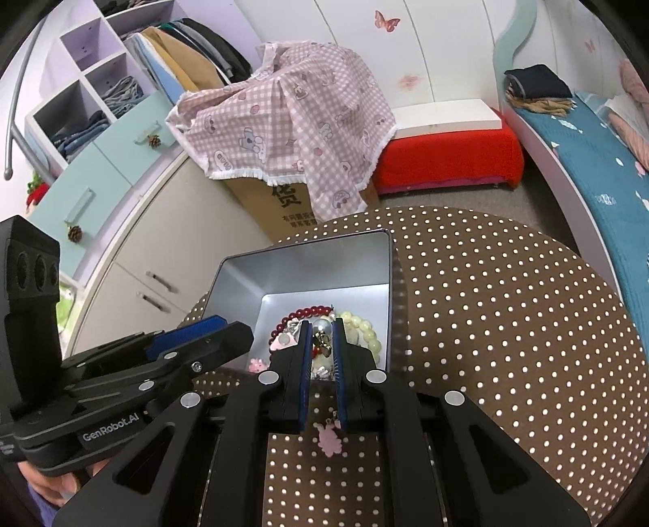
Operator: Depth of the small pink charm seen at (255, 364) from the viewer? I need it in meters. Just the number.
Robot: 0.210
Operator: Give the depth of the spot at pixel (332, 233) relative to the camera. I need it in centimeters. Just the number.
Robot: 27.0
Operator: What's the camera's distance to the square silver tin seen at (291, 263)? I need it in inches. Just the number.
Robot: 7.7
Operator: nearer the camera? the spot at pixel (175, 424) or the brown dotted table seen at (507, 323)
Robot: spot at pixel (175, 424)
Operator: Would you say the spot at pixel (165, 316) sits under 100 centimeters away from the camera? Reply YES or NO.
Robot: YES
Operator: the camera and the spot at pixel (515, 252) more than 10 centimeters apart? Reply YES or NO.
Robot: YES
